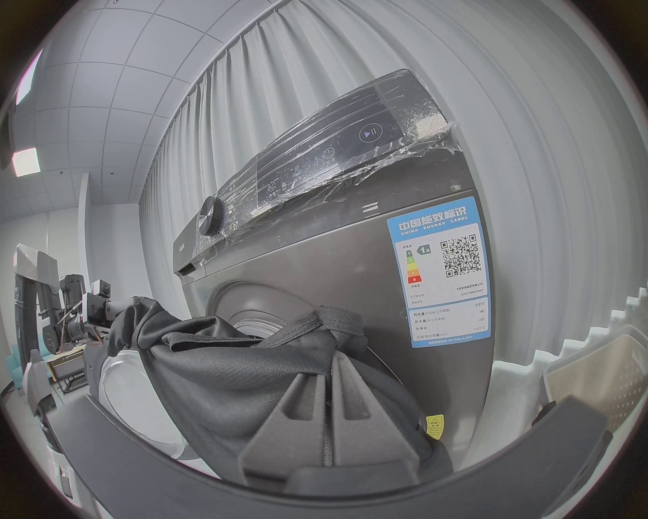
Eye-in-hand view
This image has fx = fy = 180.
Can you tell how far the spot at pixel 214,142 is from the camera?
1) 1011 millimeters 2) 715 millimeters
1)
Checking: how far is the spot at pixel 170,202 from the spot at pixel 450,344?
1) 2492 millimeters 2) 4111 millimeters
1)
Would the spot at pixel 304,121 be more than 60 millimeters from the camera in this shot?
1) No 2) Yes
2)
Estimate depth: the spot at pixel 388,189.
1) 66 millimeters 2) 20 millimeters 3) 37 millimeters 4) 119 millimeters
4)
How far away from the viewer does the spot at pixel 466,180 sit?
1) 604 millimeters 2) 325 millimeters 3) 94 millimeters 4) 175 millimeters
3)
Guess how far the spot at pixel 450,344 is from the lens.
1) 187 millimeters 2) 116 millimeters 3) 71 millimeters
2)
